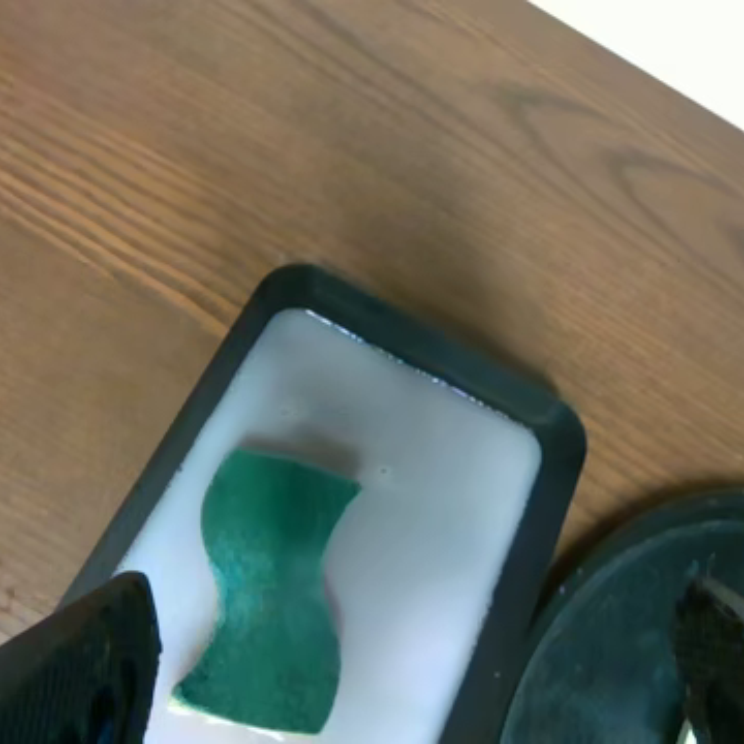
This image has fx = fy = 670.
Does the end effector need a leftward or rightward shift to align with the green sponge near (267,590)? left
The green sponge near (267,590): still ahead of the fingertips after they advance 9 cm in the direction they face? Yep.
